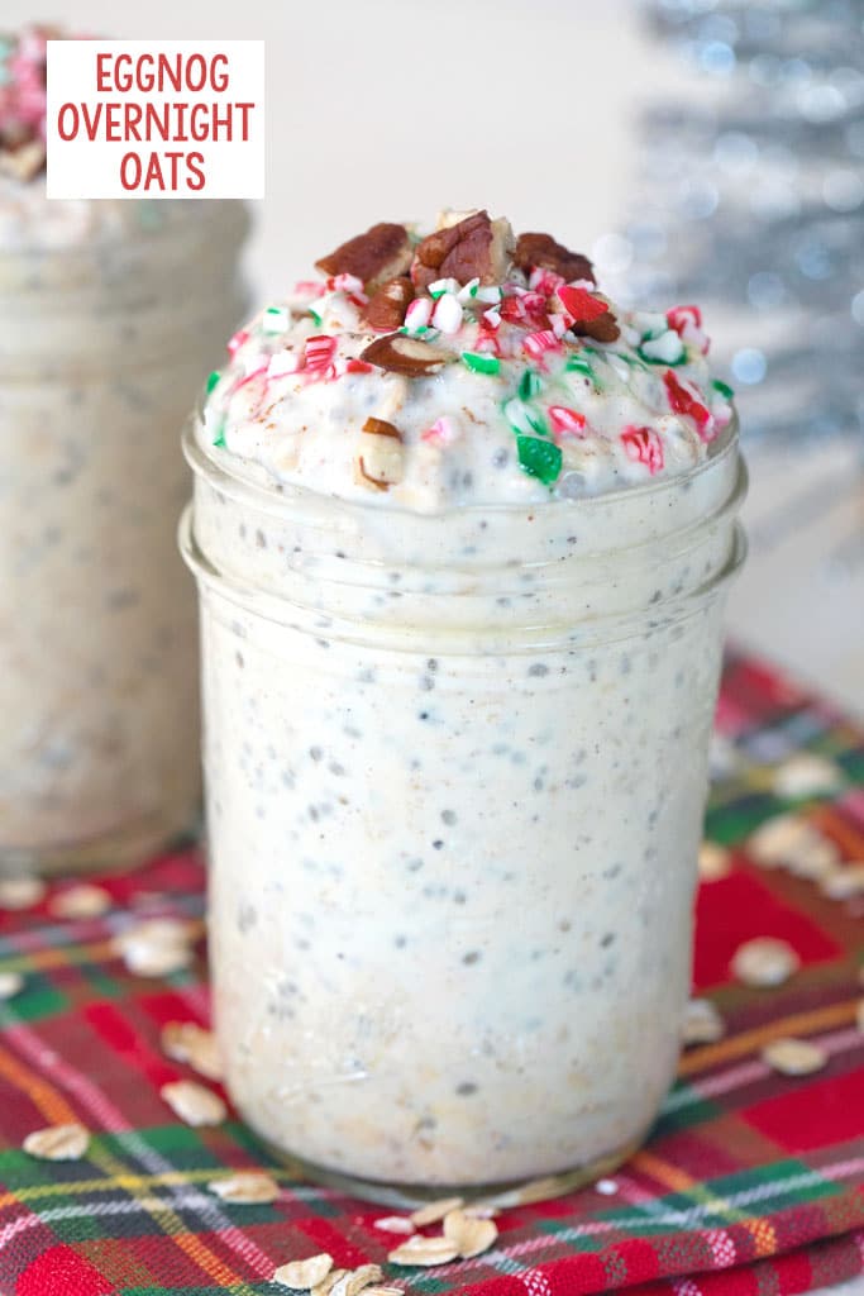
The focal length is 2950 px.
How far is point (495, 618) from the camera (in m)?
0.376
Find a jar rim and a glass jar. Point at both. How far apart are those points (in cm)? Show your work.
Jar rim: at (310, 496), depth ≈ 37.4 cm
Glass jar: at (456, 815), depth ≈ 38.7 cm
Offset in the image plane ≈ 4.5 cm
Depth offset = 38.7 - 37.4 = 1.3 cm
Distance = √(offset in the image plane² + depth offset²) = √(4.5² + 1.3²) = 4.7 cm
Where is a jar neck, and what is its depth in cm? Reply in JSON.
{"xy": [464, 551], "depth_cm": 37.1}
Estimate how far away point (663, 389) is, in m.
0.388
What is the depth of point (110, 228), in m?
0.457
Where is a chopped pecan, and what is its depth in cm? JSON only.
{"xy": [464, 252], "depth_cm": 39.2}
